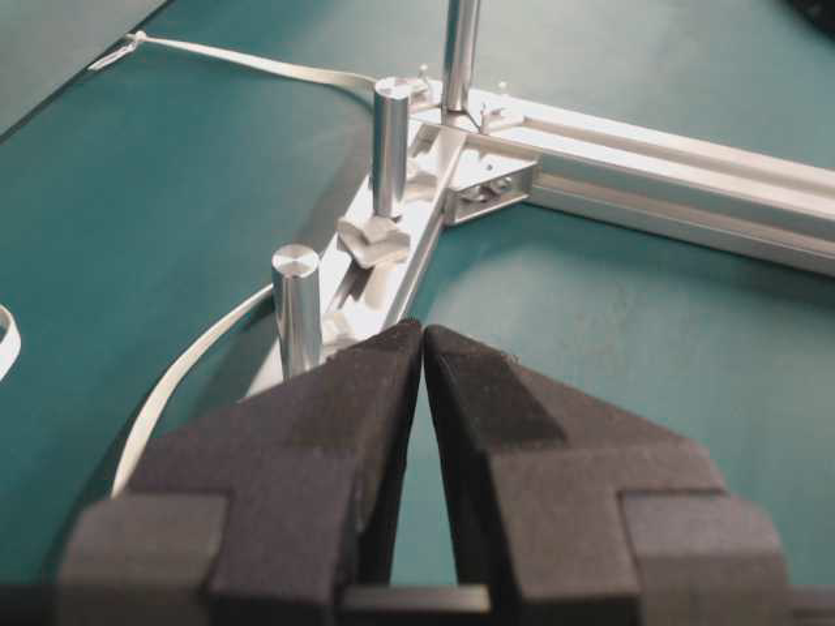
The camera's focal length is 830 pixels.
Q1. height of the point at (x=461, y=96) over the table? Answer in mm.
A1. approximately 36 mm

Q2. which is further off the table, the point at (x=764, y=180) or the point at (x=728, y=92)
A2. the point at (x=764, y=180)

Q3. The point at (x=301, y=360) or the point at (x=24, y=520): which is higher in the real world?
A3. the point at (x=301, y=360)

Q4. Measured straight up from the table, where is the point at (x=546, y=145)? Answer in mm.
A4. approximately 31 mm

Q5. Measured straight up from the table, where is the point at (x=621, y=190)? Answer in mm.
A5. approximately 16 mm

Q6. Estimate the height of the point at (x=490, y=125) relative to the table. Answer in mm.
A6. approximately 30 mm

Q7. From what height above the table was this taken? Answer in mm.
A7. approximately 229 mm

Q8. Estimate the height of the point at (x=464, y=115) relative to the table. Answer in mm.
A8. approximately 28 mm

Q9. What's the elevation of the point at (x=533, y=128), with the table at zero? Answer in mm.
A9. approximately 27 mm

